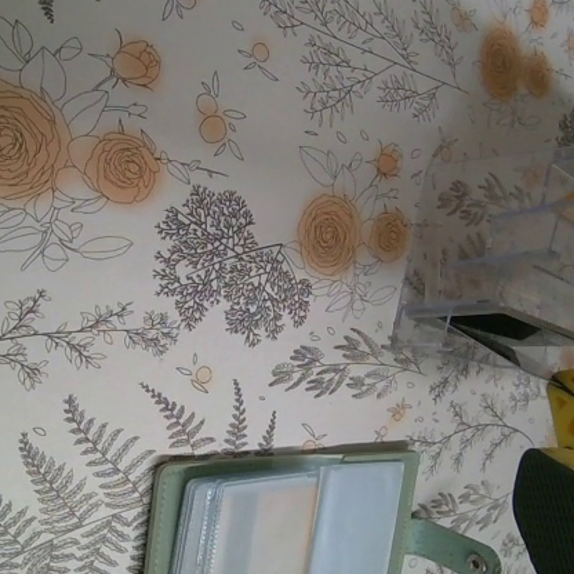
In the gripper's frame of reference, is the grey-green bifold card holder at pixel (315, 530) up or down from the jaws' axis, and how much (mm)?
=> 147 mm down.
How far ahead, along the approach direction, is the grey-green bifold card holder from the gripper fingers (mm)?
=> 108 mm.
